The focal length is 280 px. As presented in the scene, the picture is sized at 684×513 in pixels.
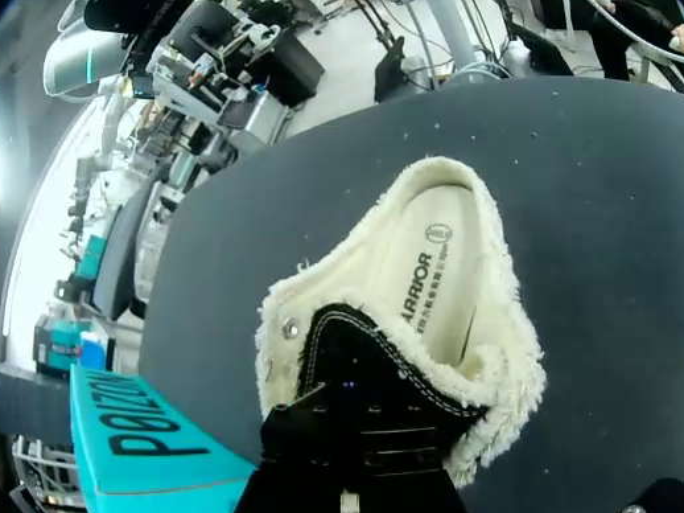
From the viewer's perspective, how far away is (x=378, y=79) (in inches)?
32.77

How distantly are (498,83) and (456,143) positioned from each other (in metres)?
0.096

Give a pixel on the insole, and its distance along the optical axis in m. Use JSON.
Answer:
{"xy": [439, 267], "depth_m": 0.147}

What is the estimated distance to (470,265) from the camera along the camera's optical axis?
137 mm

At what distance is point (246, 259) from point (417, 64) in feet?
3.694

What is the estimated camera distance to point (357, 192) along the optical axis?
24.6cm

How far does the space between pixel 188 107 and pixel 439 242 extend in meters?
2.237

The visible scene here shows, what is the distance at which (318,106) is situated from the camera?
1809 mm

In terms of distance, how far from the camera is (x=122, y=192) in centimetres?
334.6

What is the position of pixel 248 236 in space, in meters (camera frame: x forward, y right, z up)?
(0.319, -0.110, 0.026)

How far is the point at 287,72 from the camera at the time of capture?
1.723 metres

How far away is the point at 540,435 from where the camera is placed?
4.07 inches

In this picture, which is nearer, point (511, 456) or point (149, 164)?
point (511, 456)

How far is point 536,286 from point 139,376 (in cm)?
61.2

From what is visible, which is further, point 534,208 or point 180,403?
point 180,403

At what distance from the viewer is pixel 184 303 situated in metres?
0.366

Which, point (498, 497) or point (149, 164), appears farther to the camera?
point (149, 164)

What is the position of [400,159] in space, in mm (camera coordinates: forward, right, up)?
(233, 51, 86)
